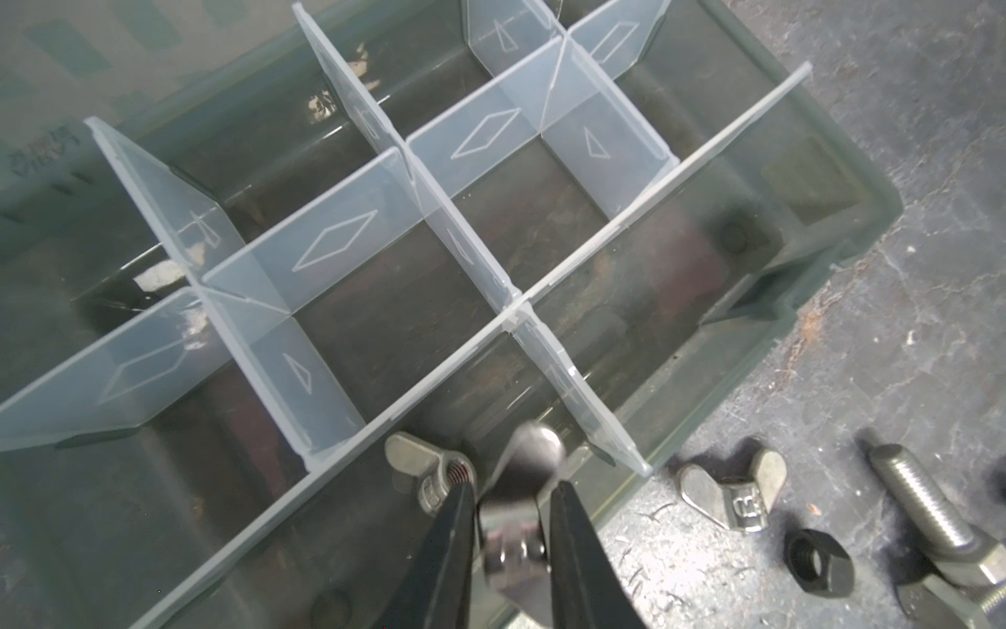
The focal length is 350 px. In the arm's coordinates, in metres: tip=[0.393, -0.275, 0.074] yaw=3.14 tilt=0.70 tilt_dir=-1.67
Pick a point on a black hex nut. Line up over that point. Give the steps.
Black hex nut: at (819, 561)
Where the gripper would land: (506, 506)
Offset right in the picture ≈ 0.133 m
Offset up in the picture ≈ -0.036 m
Picture right, in the arm's axes = (cos(yaw), sin(yaw)) = (cos(3.14), sin(3.14)) = (-1.000, 0.002)
Picture up, in the arm's axes = (-sin(yaw), cos(yaw)) = (-0.002, -1.000)
Move = offset right · picture right + offset up · picture up = 0.133 · (-1.000, 0.002) + (-0.036) · (-0.002, -1.000) = (-0.133, 0.036) m
New position = tip + move = (0.393, -0.275) + (-0.133, 0.036) = (0.260, -0.239) m
Length of the move = √((-0.133)² + 0.036²) = 0.138 m
Lined up to begin with (within 0.02 m)? 0.138 ≥ 0.02, so no
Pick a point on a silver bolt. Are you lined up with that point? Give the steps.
Silver bolt: at (925, 506)
Where the gripper would land: (506, 506)
Offset right in the picture ≈ 0.188 m
Offset up in the picture ≈ -0.019 m
Picture right, in the arm's axes = (cos(yaw), sin(yaw)) = (cos(3.14), sin(3.14)) = (-1.000, 0.002)
Picture up, in the arm's axes = (-sin(yaw), cos(yaw)) = (-0.002, -1.000)
Move = offset right · picture right + offset up · picture up = 0.188 · (-1.000, 0.002) + (-0.019) · (-0.002, -1.000) = (-0.188, 0.019) m
New position = tip + move = (0.393, -0.275) + (-0.188, 0.019) = (0.205, -0.256) m
Length of the move = √((-0.188)² + 0.019²) = 0.189 m
Lined up (within 0.02 m)? 0.189 ≥ 0.02, so no
